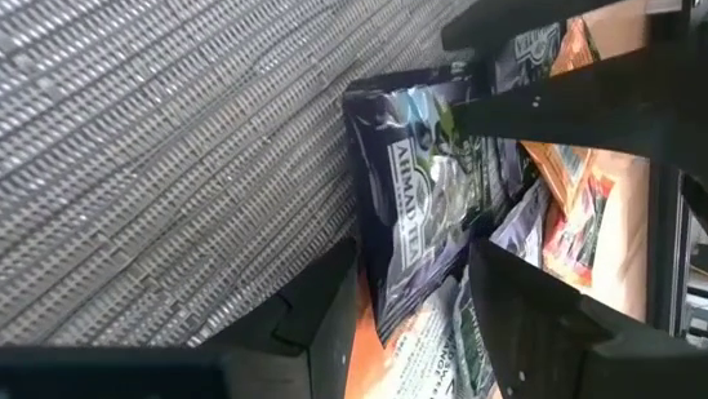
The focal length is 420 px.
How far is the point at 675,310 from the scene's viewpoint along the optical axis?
0.42 meters

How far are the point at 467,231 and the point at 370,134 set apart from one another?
52mm

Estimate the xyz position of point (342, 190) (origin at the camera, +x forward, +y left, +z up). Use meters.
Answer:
(0.101, 0.003, 0.002)

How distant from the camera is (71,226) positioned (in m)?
0.06

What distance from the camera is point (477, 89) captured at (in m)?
0.12

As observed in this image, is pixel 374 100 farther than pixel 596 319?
Yes

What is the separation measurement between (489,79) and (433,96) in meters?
0.03

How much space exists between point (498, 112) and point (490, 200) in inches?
1.18

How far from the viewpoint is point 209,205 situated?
0.255ft

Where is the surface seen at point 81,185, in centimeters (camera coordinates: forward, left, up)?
(6.3, 4.0, 0.2)

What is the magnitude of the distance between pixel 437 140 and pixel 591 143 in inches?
1.91

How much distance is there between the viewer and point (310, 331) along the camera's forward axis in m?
0.07

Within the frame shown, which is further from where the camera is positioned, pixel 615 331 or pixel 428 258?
pixel 428 258

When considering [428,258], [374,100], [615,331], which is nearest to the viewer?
[615,331]

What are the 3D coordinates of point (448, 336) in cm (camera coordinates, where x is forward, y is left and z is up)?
(13.0, -2.9, -4.3)

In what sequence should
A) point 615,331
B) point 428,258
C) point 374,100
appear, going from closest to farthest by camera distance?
point 615,331, point 374,100, point 428,258

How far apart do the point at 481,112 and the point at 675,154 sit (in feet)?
0.18

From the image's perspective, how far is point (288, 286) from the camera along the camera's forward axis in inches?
2.98

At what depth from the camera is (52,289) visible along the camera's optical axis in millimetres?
62

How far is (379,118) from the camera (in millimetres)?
89

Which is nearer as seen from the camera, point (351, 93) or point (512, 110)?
point (351, 93)

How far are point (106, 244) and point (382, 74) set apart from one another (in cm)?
6.9

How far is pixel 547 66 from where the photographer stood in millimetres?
161
